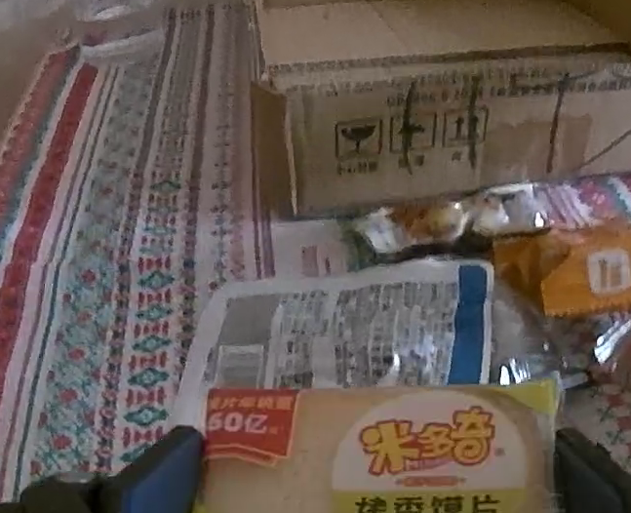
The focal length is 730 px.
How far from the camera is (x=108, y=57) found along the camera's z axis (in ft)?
1.599

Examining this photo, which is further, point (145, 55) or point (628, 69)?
point (145, 55)

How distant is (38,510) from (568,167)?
1.024ft

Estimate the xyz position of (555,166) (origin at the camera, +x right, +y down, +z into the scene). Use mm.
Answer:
(117, -45, 341)

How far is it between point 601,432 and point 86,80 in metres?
0.385

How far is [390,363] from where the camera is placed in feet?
0.816

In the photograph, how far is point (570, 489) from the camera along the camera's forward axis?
0.399ft

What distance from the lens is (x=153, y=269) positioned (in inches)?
12.47

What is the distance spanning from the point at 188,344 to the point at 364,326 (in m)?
0.072

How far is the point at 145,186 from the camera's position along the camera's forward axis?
14.34 inches

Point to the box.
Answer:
[485, 82]

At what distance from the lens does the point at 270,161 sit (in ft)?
1.060

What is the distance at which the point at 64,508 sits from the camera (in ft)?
0.291

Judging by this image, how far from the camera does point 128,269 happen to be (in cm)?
31.7

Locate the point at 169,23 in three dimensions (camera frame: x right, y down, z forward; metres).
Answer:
(-0.113, -0.176, 0.524)

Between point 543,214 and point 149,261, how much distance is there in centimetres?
17.7

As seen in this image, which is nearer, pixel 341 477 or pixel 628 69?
pixel 341 477

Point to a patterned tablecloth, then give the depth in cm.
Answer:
(75,218), 34.9 cm
